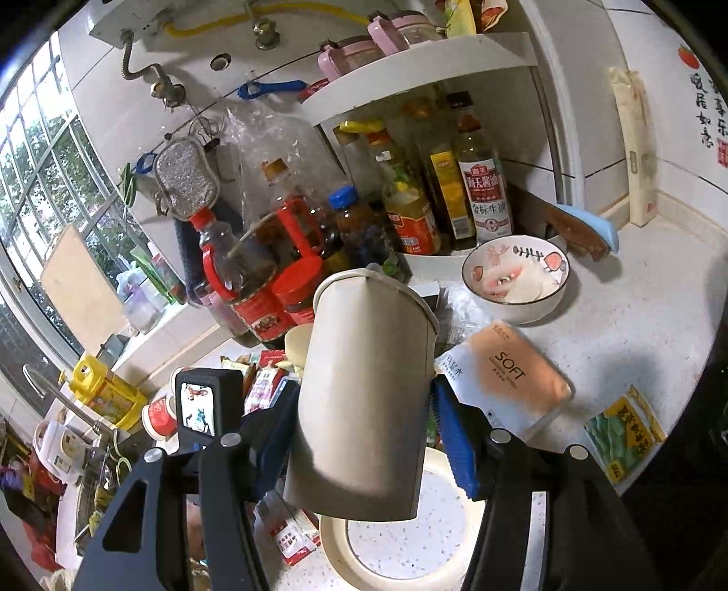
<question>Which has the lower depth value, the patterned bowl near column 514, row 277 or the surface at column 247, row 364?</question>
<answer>the patterned bowl near column 514, row 277</answer>
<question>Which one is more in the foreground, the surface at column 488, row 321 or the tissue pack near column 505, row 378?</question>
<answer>the tissue pack near column 505, row 378</answer>
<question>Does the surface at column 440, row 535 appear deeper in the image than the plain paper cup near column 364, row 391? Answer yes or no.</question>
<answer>yes</answer>
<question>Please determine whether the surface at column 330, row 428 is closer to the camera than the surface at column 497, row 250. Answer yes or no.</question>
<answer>yes</answer>
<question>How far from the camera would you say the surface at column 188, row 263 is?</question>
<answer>419 mm</answer>
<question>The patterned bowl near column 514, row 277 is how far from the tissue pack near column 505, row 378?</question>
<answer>167 mm</answer>
